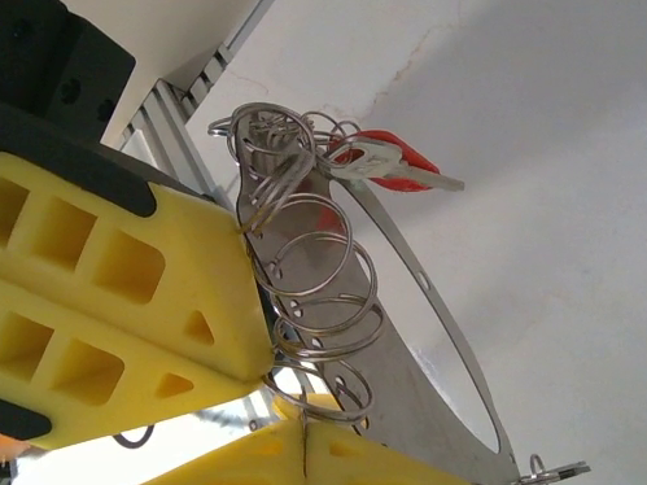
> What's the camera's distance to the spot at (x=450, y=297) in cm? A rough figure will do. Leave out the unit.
33
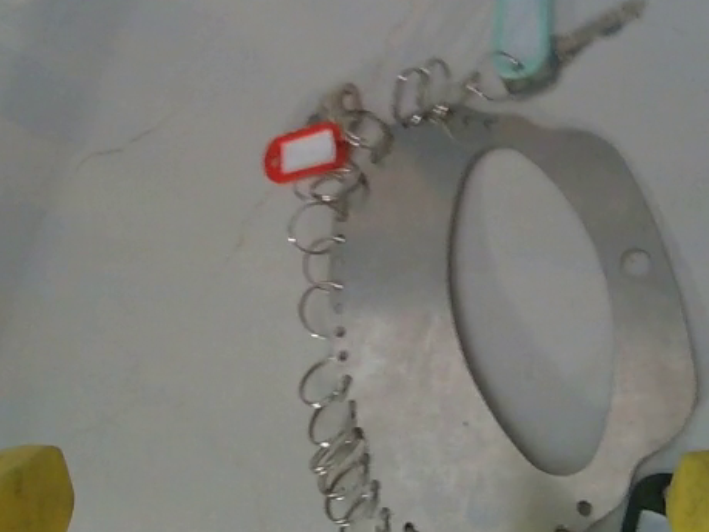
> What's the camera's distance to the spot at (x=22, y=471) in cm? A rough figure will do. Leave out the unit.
8
